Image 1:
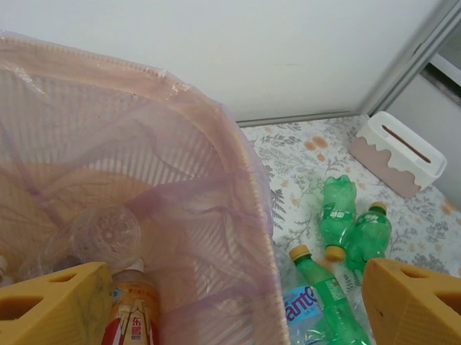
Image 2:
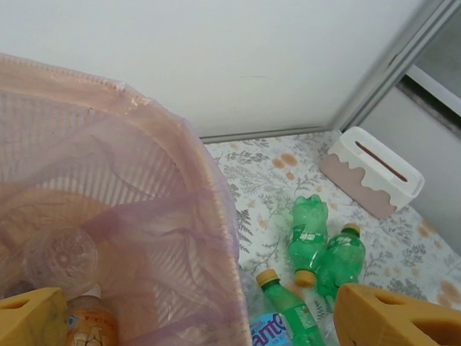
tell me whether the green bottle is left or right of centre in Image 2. right
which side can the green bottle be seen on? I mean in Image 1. right
